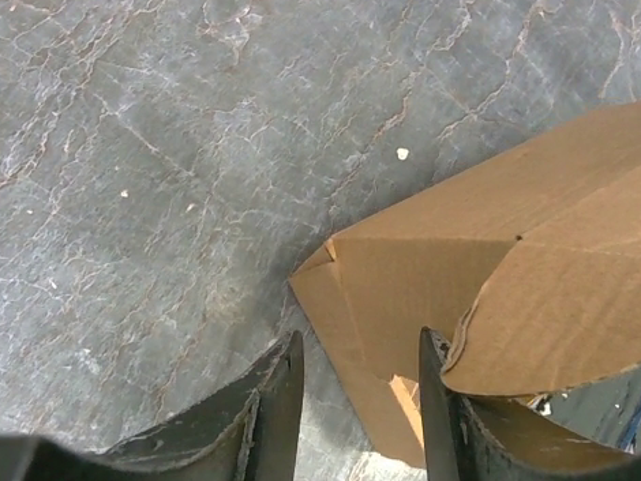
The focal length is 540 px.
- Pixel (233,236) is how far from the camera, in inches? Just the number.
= 9.3
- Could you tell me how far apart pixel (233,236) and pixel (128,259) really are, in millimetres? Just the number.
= 43
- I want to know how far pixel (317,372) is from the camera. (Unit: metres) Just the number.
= 0.237
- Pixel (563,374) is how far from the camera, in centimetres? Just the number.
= 9.0
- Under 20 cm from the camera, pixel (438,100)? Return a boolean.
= false
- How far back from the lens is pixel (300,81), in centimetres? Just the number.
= 26.6
